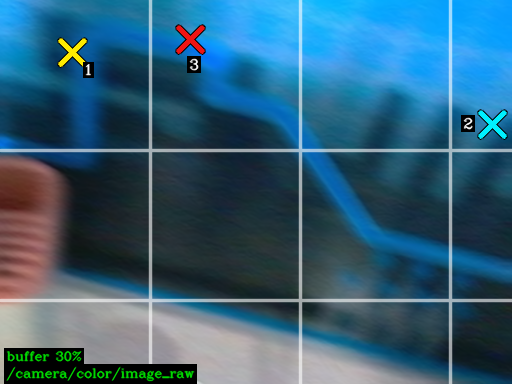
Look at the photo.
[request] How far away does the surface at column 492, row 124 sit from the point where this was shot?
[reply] 47.1 cm
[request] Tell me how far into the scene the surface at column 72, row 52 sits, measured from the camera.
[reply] 47.6 cm
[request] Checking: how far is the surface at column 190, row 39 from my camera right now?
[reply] 45.7 cm
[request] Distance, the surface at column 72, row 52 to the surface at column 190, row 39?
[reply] 9.6 cm
